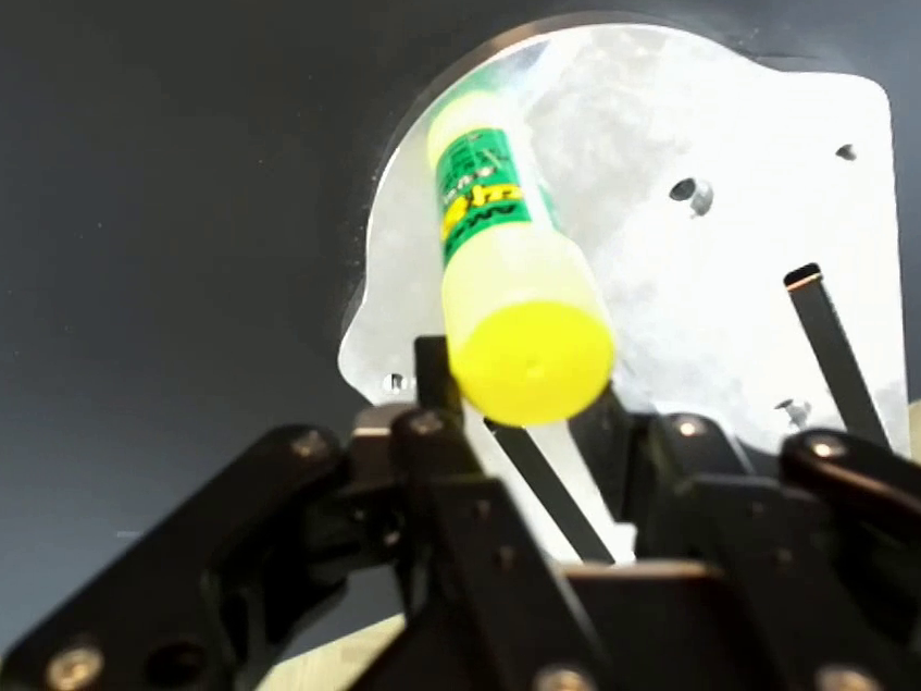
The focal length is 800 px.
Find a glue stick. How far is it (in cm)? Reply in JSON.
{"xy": [531, 349], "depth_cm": 14.3}
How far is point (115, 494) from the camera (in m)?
0.344
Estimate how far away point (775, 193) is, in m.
0.251
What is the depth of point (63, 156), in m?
0.266
